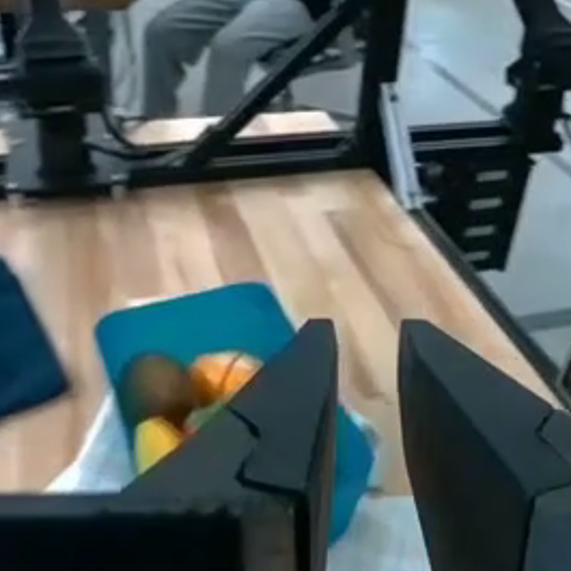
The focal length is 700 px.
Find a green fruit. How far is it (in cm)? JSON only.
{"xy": [154, 391], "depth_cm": 45.1}
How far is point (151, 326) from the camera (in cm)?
49.0
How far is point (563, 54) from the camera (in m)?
0.881
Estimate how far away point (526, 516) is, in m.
0.060
